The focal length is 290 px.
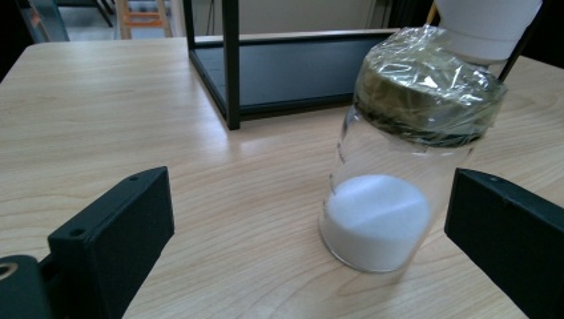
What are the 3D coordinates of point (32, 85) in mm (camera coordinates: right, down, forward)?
(-263, -78, 302)

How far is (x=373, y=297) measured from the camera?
150 millimetres

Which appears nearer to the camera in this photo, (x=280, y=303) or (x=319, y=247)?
(x=280, y=303)

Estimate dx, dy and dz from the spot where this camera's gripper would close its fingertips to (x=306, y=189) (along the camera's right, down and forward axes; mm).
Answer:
(8, 14, 97)

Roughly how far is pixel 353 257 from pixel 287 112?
0.579 feet

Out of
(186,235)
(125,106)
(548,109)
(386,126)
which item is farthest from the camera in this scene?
(548,109)

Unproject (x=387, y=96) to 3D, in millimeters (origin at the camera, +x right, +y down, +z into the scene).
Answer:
(39, -23, 107)

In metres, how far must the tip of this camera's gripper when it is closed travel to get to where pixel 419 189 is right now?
0.05

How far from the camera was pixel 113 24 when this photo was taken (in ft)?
8.25

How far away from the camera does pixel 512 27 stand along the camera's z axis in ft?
0.68

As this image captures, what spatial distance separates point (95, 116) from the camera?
0.27 m

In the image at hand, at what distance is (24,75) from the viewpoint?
1.051ft

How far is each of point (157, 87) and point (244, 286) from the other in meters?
0.25

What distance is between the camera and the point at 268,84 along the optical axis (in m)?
0.32

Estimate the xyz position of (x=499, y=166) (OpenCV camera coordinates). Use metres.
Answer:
(0.191, 0.006, 0.251)

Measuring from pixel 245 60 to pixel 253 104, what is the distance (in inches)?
5.14

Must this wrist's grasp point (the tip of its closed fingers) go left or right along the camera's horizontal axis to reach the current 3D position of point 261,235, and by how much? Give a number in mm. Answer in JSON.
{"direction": "left", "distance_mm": 22}

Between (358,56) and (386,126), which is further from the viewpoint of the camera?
(358,56)

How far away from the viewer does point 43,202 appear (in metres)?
0.18

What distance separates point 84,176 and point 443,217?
0.25 m

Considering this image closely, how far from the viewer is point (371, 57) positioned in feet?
0.38

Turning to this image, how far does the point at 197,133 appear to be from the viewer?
25.5 centimetres

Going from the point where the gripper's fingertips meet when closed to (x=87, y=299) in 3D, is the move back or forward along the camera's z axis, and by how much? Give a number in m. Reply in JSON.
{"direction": "back", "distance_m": 0.055}

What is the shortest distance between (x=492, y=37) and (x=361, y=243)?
0.19 meters

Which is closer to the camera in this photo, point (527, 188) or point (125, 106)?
point (527, 188)

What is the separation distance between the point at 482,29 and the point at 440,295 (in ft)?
0.62

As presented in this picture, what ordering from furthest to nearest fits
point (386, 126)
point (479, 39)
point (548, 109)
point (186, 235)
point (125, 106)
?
point (548, 109) → point (125, 106) → point (479, 39) → point (186, 235) → point (386, 126)
